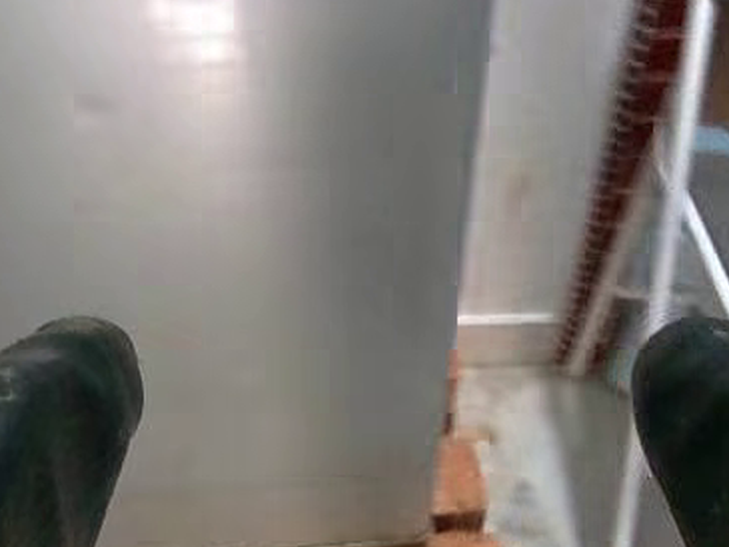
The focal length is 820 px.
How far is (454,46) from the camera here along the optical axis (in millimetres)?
463

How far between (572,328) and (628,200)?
239 millimetres

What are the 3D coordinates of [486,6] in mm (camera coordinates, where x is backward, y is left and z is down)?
(-450, -65, -144)

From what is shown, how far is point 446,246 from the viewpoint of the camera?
540 mm

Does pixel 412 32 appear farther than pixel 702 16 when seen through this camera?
No

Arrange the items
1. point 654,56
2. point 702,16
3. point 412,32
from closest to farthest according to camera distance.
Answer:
point 412,32 → point 702,16 → point 654,56

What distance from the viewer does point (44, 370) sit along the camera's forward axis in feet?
0.25

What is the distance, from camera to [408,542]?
761 mm

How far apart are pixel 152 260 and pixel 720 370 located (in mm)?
459

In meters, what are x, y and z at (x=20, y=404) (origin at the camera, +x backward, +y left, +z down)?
(-0.070, 0.031, 0.012)

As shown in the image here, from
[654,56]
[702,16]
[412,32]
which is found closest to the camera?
[412,32]

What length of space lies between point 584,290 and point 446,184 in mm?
710

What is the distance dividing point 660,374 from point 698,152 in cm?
92.0

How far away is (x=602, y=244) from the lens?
3.665 feet

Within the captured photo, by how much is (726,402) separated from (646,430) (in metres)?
0.02

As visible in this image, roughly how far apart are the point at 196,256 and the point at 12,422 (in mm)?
453

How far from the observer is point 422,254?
53.8cm

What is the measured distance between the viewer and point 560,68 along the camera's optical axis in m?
0.99

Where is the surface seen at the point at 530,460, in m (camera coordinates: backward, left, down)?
(-1.109, -0.225, 0.256)

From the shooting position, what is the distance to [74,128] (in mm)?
457

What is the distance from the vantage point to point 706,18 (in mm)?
834

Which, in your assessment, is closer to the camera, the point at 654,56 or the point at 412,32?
the point at 412,32
